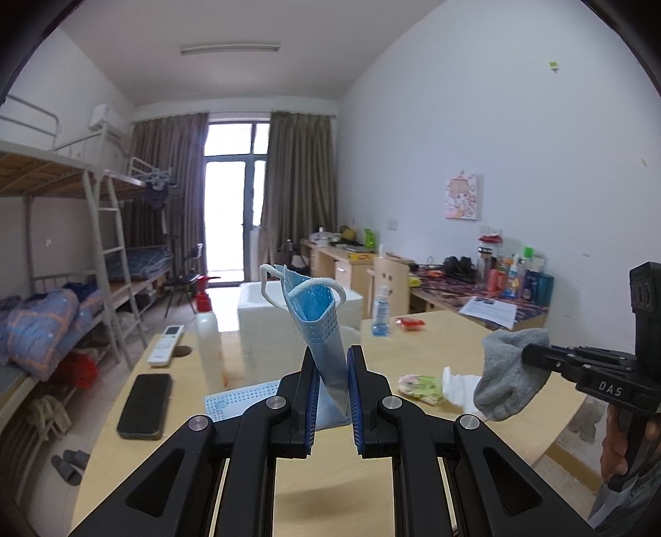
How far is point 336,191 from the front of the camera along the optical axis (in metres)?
3.696

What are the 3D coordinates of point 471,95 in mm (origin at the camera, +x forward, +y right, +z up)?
(1131, 924, 1275)

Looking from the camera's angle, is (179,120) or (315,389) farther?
(179,120)

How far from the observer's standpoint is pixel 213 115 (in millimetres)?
2886

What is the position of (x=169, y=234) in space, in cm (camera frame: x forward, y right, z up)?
(285.8, -217.6, 70.7)

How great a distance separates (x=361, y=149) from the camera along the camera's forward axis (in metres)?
2.786

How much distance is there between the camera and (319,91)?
9.961 feet

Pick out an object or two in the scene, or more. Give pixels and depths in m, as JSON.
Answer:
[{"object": "wooden table", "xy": [330, 478], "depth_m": 0.235}, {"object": "blue face mask", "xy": [318, 326], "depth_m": 0.085}, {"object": "pump bottle", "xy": [206, 347], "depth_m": 0.334}, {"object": "remote", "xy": [165, 351], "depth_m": 0.443}, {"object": "sock", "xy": [508, 376], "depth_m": 0.176}, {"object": "black phone", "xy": [144, 405], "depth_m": 0.289}]

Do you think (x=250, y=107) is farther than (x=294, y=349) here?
Yes

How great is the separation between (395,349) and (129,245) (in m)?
4.003

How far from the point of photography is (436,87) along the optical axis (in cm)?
140.8

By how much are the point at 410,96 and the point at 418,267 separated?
160.4cm

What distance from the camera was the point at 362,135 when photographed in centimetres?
273.8

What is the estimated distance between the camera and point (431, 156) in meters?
1.662

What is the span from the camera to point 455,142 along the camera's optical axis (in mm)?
1397

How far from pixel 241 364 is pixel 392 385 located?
0.963 feet

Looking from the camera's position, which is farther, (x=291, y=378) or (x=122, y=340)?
(x=122, y=340)

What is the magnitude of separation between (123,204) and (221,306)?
7.565ft
